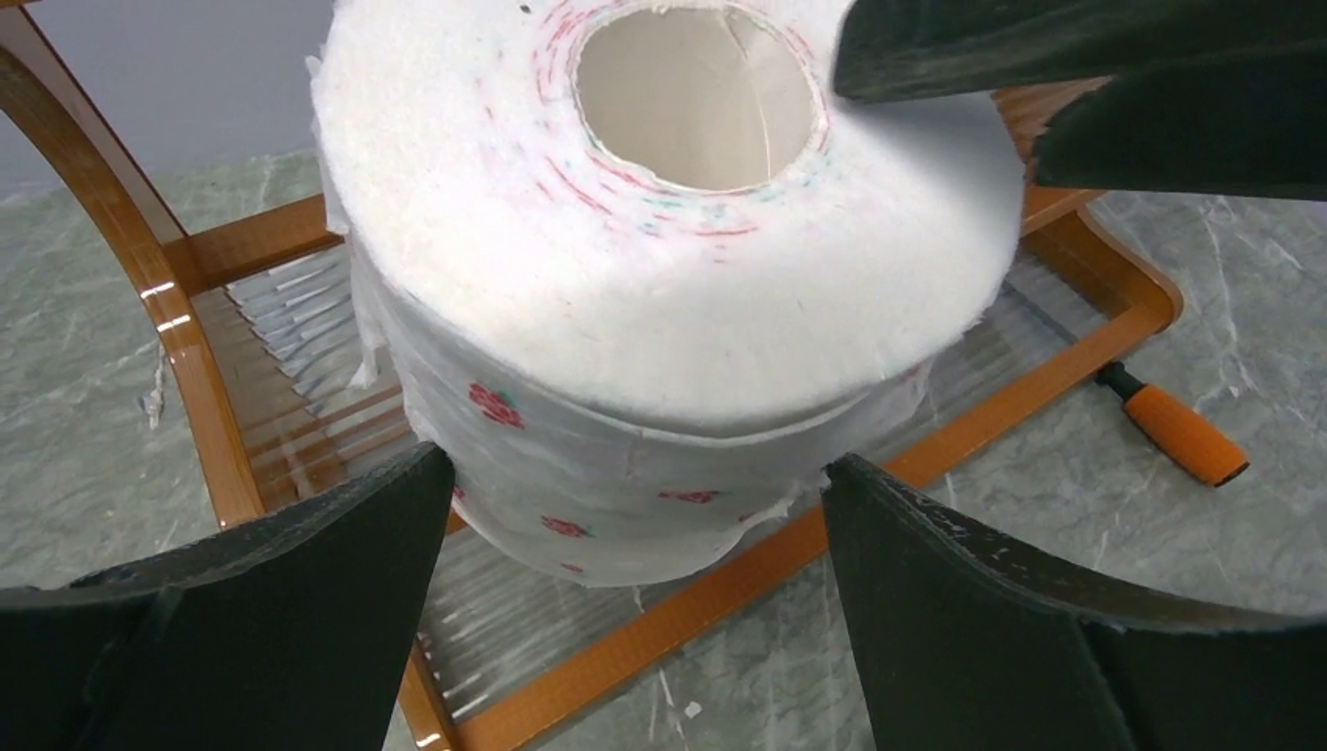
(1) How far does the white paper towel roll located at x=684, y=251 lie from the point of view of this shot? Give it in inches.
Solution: About 3.7 in.
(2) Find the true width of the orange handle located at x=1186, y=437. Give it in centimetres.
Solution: About 2.7 cm.
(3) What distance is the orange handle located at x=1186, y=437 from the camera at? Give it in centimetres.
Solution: About 38.1 cm.
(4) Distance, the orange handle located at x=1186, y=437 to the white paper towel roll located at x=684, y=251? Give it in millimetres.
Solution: About 416 mm.
